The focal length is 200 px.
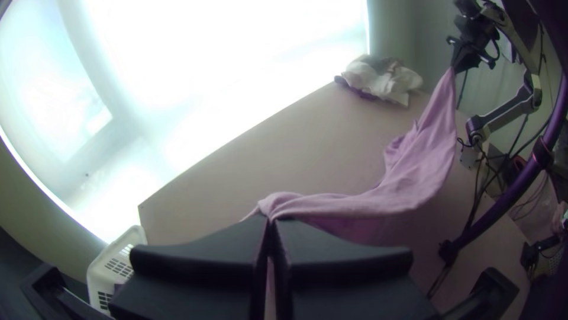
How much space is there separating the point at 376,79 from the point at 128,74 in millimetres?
914

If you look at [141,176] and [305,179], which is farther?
[141,176]

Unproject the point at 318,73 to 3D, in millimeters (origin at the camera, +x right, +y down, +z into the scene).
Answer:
(254, -472, 970)

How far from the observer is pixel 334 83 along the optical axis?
0.849 m

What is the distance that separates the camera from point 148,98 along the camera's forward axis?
610mm

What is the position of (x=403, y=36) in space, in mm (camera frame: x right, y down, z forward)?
(1091, -1036, 1150)

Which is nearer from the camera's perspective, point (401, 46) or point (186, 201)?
point (186, 201)

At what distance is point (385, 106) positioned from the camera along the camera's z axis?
2.192ft

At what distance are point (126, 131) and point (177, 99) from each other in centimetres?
22.8

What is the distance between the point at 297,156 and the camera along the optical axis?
0.604 m

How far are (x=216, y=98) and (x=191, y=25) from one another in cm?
31.1

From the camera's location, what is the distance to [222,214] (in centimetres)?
52.7

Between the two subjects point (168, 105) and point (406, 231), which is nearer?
point (406, 231)

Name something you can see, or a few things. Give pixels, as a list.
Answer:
- cloth (408, 178)

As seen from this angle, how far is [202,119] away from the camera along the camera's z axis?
30.61 inches

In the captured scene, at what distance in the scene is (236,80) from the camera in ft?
2.527

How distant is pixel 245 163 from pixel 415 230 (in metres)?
0.514

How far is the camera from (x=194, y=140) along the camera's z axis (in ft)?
2.644
